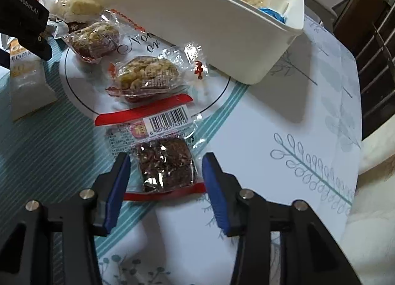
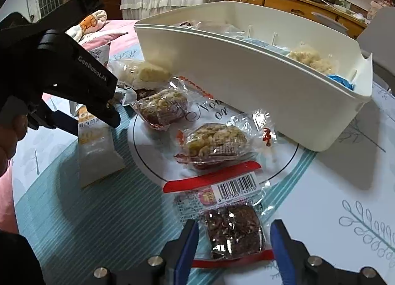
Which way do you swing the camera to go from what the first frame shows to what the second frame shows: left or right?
left
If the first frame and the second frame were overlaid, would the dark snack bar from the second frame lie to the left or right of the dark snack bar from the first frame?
right
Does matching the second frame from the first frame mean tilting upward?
yes
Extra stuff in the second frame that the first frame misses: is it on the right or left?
left
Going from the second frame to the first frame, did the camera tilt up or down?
down
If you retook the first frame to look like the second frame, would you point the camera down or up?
up
